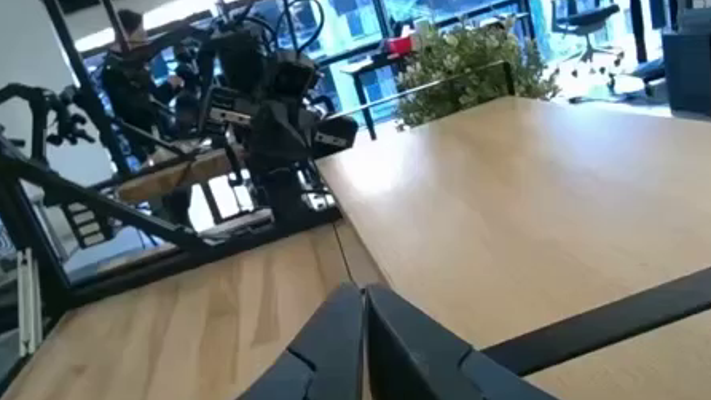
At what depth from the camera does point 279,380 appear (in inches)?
2.53

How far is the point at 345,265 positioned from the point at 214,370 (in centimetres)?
19.3

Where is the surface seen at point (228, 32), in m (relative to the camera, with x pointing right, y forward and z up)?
(-0.146, 0.594, 0.192)

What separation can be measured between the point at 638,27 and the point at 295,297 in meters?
4.071

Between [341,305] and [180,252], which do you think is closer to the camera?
[341,305]

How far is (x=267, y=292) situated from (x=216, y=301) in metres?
0.065

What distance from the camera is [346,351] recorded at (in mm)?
72

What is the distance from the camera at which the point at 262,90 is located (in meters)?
0.599

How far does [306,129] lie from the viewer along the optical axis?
0.606 metres

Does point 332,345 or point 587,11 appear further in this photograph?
point 587,11

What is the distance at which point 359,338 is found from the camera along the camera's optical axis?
0.077 meters

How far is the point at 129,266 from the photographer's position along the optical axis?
747 millimetres

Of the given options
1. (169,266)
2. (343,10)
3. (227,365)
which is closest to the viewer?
(227,365)

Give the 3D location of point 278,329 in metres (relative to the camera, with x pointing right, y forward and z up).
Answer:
(-0.074, 0.489, -0.124)

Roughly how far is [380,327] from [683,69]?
3.825 metres

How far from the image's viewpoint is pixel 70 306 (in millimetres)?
711

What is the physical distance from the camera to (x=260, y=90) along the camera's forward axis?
602mm

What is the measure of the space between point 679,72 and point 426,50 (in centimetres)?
335.7

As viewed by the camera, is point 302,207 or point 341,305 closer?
point 341,305

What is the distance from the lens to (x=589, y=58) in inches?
154.06

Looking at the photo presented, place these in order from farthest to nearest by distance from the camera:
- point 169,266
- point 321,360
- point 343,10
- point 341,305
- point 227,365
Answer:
1. point 343,10
2. point 169,266
3. point 227,365
4. point 341,305
5. point 321,360

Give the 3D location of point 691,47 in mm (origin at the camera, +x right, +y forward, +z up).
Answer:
(1970, 3181, 898)

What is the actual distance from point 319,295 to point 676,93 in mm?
3556
